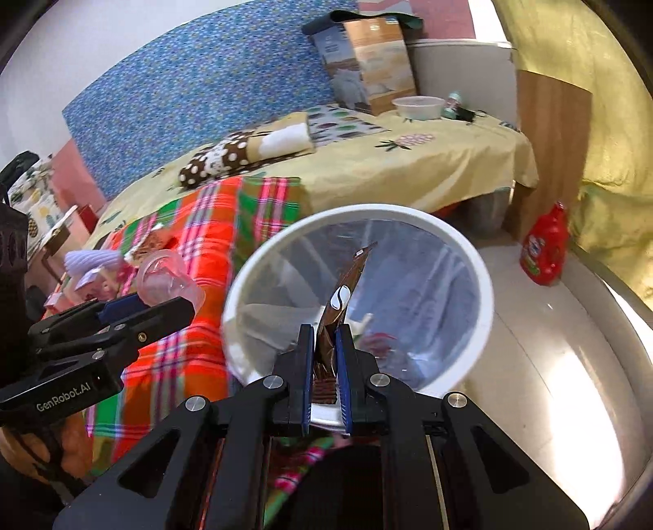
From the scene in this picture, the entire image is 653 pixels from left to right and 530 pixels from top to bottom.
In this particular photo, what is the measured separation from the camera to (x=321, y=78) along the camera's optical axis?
1.141 meters

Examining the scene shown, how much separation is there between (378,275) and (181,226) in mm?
309

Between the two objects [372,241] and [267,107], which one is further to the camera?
[267,107]

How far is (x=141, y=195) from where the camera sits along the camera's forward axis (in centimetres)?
97.6

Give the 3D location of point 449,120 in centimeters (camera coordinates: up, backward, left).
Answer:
(57.8, -73.9, -49.5)

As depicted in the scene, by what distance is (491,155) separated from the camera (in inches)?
21.59

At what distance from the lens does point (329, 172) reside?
22.75 inches

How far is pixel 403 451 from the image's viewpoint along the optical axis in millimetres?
48

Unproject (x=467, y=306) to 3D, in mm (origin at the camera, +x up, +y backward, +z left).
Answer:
(-32, -201, -136)

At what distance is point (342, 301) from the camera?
0.121 meters

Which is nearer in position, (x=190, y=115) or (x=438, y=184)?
(x=438, y=184)

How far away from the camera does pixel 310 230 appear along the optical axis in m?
0.298

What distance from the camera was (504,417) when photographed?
440 millimetres

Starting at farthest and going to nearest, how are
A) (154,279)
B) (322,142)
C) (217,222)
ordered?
(322,142), (217,222), (154,279)

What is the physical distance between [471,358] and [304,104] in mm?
1518

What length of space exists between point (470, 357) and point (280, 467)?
18.6 centimetres

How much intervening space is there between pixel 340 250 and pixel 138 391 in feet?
0.937

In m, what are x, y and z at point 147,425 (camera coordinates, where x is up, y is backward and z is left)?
(-0.132, -0.145, 0.147)

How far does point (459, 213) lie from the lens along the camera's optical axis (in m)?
0.943

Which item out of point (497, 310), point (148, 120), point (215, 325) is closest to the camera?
point (215, 325)

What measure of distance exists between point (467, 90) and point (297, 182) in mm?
869

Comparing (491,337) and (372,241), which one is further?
(491,337)

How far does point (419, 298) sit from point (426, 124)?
757mm
